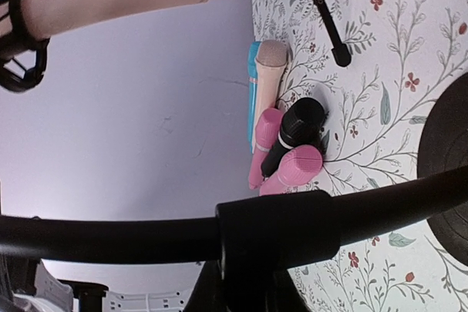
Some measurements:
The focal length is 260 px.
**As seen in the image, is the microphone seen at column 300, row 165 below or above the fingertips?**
In the image, the microphone seen at column 300, row 165 is above the fingertips.

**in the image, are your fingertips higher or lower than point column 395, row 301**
In the image, the fingertips appear higher than point column 395, row 301.

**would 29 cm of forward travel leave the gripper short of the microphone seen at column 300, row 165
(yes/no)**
No.

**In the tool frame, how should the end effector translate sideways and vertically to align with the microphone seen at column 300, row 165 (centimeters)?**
Move 6.5 cm to the right and 7.3 cm down.

